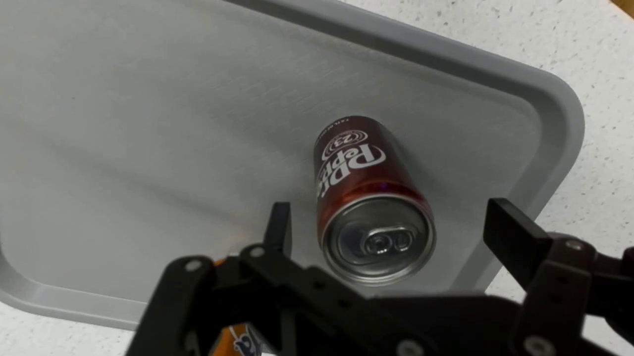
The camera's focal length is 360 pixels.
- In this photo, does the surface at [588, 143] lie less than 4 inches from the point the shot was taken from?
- no
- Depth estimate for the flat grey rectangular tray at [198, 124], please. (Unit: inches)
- ~9.8 inches
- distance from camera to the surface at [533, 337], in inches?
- ~2.8 inches
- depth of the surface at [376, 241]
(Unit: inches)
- ~6.7 inches
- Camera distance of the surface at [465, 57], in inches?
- ~8.6 inches
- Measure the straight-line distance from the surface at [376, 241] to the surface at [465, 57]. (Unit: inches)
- ~5.1 inches
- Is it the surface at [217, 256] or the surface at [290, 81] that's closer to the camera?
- the surface at [290, 81]
